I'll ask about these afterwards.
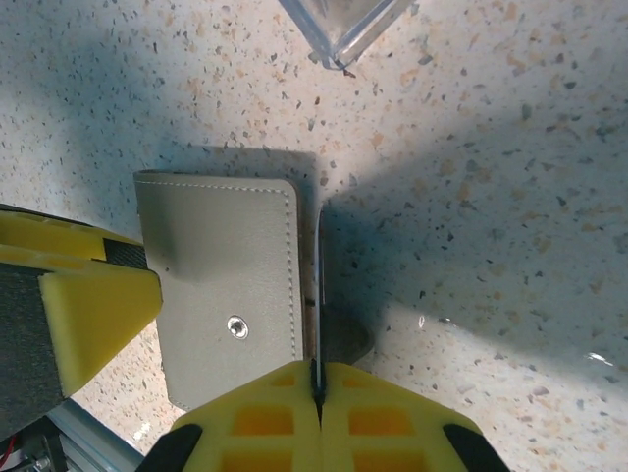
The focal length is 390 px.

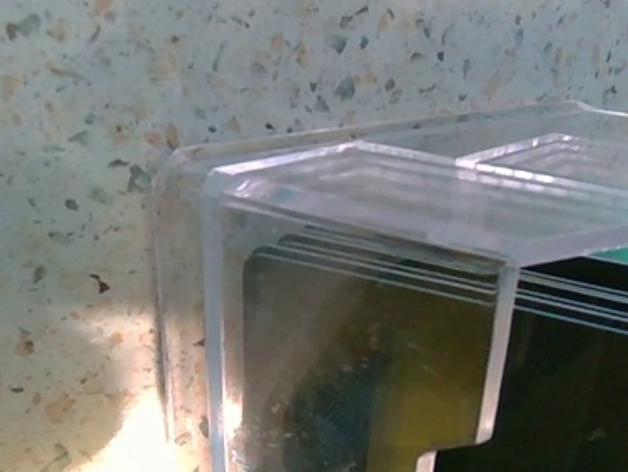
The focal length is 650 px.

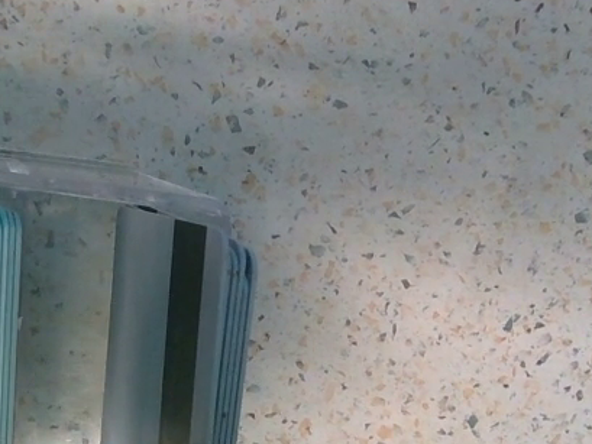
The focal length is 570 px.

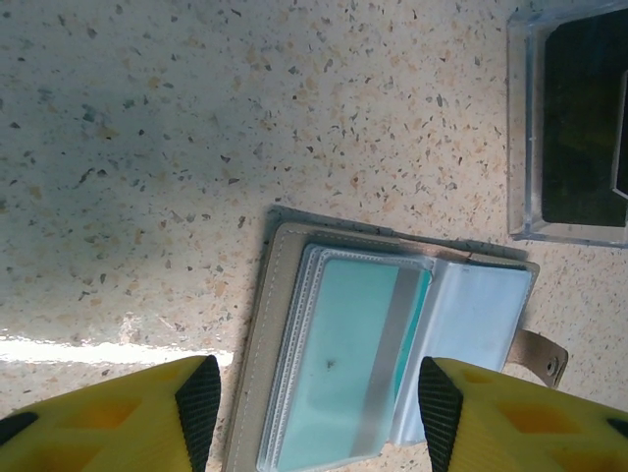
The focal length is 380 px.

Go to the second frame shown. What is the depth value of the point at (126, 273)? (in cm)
9 centimeters
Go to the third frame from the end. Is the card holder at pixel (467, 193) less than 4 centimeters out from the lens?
No
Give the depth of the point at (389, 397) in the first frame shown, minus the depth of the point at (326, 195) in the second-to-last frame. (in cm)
-8 centimeters
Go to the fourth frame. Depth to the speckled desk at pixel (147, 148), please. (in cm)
11 centimeters
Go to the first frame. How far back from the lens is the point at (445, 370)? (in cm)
11 centimeters
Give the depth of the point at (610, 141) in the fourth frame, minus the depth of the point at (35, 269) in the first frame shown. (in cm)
7 centimeters
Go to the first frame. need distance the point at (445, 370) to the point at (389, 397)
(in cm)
5 centimeters
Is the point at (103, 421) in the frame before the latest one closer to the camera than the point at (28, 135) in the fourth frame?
No
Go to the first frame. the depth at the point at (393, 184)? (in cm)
10 centimeters
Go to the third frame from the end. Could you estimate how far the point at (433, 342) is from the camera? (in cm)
7 centimeters
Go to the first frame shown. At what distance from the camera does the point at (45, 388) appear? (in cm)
10 centimeters
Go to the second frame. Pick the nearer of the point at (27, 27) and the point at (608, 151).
The point at (27, 27)
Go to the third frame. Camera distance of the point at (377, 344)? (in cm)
16 centimeters
